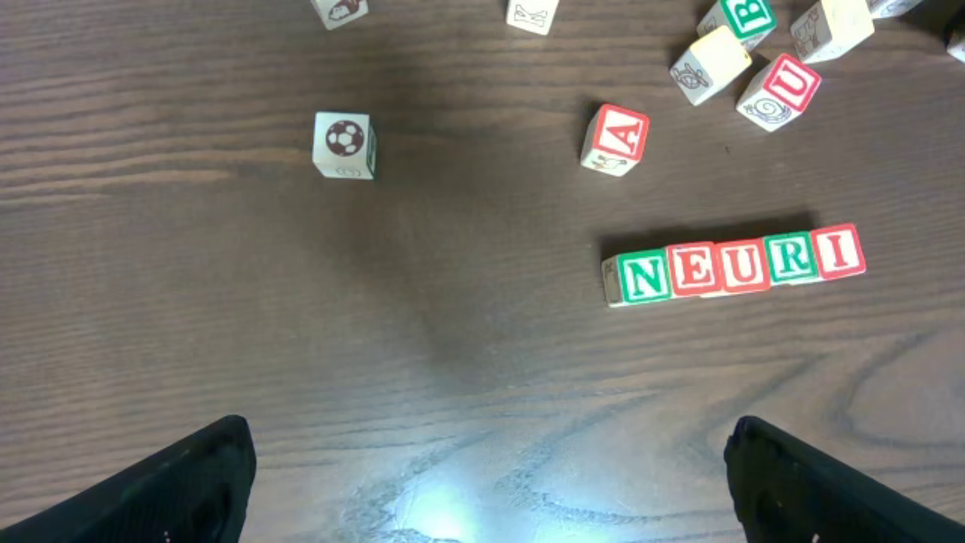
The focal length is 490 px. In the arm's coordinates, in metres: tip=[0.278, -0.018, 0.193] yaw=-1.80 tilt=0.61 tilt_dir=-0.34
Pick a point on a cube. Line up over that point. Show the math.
Cube: at (715, 59)
Going straight down, the gripper lands at: (456, 379)
Gap right in the picture ≈ 0.154 m
Gap up in the picture ≈ 0.195 m
Picture right, in the arm's axes = (cos(yaw), sin(yaw)) = (cos(-1.80), sin(-1.80)) = (-0.227, -0.974)
Picture up, in the arm's axes = (-sin(yaw), cos(yaw)) = (0.974, -0.227)
Move = gap right × picture right + gap up × picture up = 0.154 × (-0.227, -0.974) + 0.195 × (0.974, -0.227) = (0.155, -0.194) m
New position = tip + move = (0.278, -0.018) + (0.155, -0.194) = (0.433, -0.212) m
Distance to move = √(0.155² + (-0.194)²) = 0.248 m
Lined up to begin with (within 0.02 m)? 0.248 ≥ 0.02, so no
